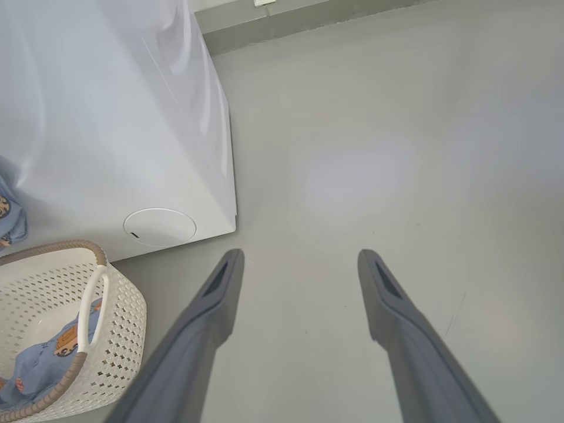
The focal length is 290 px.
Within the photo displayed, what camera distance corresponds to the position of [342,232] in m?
0.472

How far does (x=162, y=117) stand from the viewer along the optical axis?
307mm

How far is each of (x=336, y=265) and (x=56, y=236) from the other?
420 mm

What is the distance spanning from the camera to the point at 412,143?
0.550 meters

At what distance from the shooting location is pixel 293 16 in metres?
0.852

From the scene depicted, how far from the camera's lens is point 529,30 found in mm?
685

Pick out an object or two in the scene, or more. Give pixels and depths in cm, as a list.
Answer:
- darker grey skirting strip [291, 23]: 86.5 cm

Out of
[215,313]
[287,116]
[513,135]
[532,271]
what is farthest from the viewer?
[287,116]

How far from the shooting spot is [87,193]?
1.232 ft

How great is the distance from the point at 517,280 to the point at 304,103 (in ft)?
1.783

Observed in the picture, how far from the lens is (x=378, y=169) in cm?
53.0

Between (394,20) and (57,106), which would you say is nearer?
(57,106)

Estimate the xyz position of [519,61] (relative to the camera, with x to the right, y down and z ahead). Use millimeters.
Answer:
(538, -339, 622)

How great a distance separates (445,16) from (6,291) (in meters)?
1.186

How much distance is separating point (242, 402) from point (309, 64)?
77.6cm

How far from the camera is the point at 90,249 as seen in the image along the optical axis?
392 millimetres

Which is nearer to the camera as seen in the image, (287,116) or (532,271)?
(532,271)

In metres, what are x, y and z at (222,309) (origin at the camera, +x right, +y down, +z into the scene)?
(-0.016, 0.026, 0.078)
